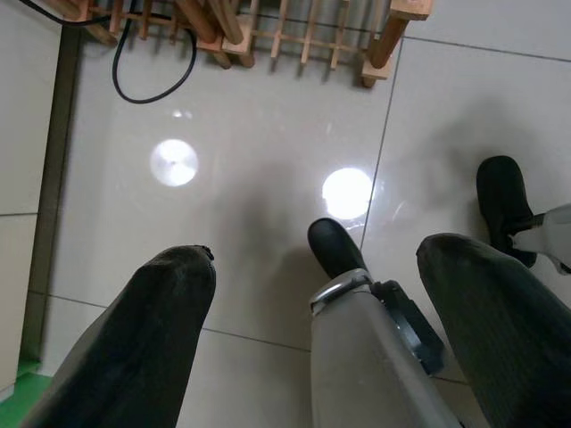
Which one is farther, camera-wise: the spot at (268,94) or the spot at (203,295)? Answer: the spot at (268,94)
depth from camera for the spot at (527,235)
Measure in mm. A rough figure will do. Say it as you would aloud. Answer: five hundred seventy-one millimetres
Is the distance from the camera to the spot at (417,349) greater than the distance to the spot at (341,224)? Answer: no
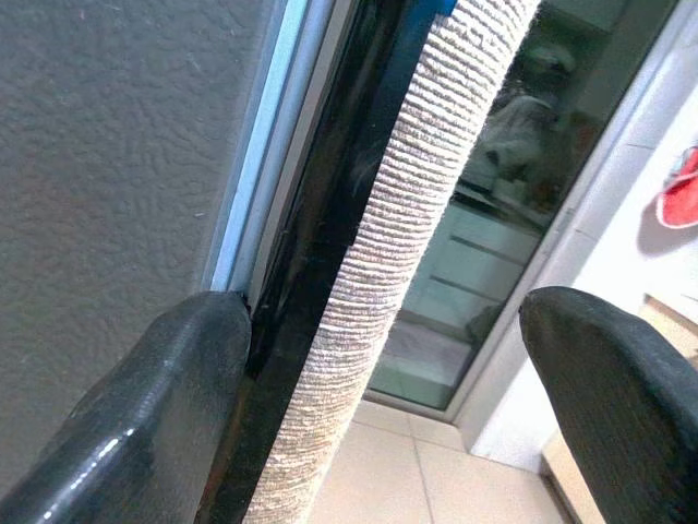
Which one is farther, camera-wise: the spot at (153,138) or the spot at (589,156)? Answer: the spot at (589,156)
depth from camera for the spot at (85,228)
Measure in mm. A rough figure will do. Say it as you would aloud. Answer: ninety-six millimetres
Is the distance from the camera to the spot at (671,246) greater than the distance to the spot at (267,199)? Answer: yes
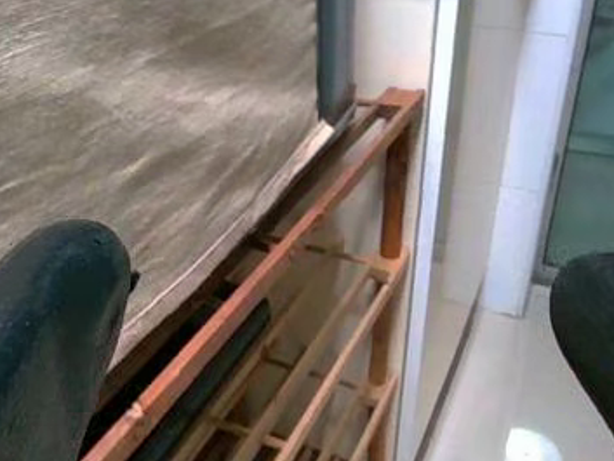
Which one is farther, camera-wise: the spot at (265,286) or the spot at (489,178)? Answer: the spot at (489,178)
depth from camera for the spot at (555,249)
Measure in mm. A rough figure will do. Say it as you would aloud. Answer: one thousand three hundred sixteen millimetres
Is the distance from the camera to the spot at (531,127) greater than the distance to the spot at (127,164)? Answer: yes
